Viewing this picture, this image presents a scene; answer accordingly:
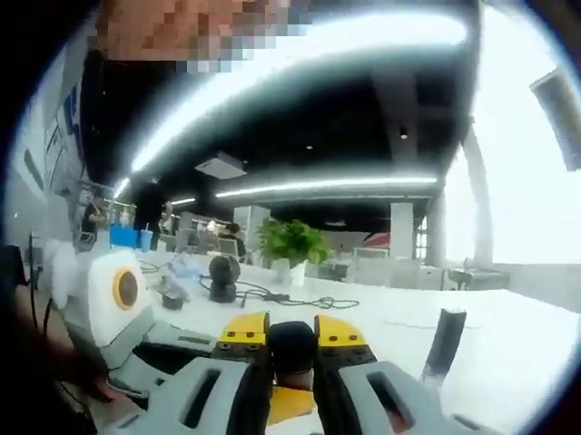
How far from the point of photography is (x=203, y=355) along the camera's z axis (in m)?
0.111

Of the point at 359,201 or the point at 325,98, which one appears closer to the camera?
the point at 325,98

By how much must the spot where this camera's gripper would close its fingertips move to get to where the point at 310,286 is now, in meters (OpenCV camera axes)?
(0.041, 0.254, 0.784)

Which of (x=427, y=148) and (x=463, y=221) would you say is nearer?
(x=463, y=221)

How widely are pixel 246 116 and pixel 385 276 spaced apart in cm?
260.8

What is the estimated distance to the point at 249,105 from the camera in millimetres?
2157

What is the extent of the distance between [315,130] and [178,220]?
172.45 inches

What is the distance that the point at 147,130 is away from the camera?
2.293 m

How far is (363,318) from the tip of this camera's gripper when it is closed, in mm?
451

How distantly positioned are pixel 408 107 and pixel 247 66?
195.5 centimetres

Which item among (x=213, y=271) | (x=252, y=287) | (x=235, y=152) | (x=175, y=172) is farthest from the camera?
(x=175, y=172)

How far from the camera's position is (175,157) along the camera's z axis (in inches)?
128.93

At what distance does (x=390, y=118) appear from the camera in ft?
6.777

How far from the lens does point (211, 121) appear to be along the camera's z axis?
2.427 meters

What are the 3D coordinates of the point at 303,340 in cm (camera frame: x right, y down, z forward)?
(0.2, 5.9, 8.5)

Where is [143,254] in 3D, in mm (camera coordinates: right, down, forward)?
(-958, 187, 890)

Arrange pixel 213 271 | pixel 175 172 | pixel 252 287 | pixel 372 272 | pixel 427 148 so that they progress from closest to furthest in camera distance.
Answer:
pixel 213 271 < pixel 252 287 < pixel 372 272 < pixel 427 148 < pixel 175 172

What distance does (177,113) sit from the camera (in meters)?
2.077

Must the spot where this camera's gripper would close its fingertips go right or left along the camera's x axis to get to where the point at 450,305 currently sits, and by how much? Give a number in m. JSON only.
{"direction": "right", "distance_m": 0.572}

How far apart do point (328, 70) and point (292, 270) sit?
202.1 cm

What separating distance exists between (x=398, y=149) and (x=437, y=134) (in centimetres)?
75.7

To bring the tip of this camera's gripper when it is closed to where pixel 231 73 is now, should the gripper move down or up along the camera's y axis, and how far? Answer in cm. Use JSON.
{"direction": "up", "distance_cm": 172.2}

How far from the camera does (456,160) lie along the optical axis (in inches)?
92.83

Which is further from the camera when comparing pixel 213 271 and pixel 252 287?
pixel 252 287

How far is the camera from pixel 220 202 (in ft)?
15.428

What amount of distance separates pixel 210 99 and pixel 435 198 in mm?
4967

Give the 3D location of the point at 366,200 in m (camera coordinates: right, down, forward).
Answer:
(1.697, -0.591, 4.668)
